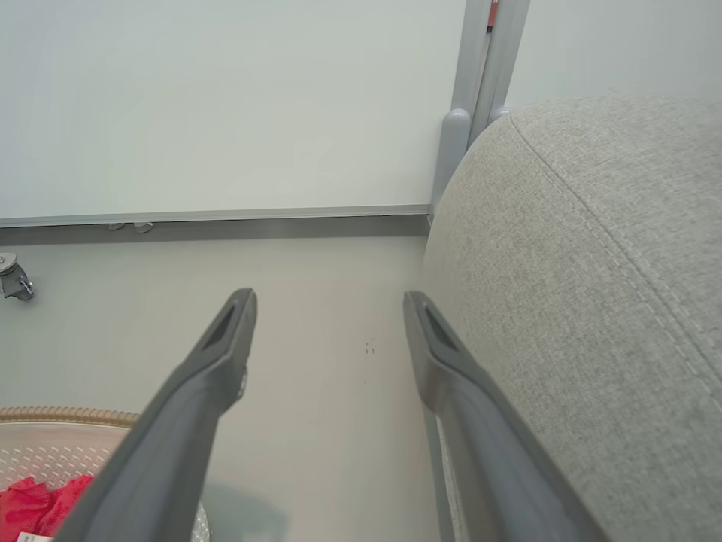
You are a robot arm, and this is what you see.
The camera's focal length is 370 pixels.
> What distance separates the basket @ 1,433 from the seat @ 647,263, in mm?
~475 mm.
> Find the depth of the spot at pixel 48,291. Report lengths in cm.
~58.7 cm.
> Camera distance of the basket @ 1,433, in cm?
~28.2 cm.
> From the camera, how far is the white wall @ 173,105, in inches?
~20.3 in.
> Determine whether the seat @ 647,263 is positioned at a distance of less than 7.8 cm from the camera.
No.
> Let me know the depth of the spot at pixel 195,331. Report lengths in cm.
~52.9 cm.
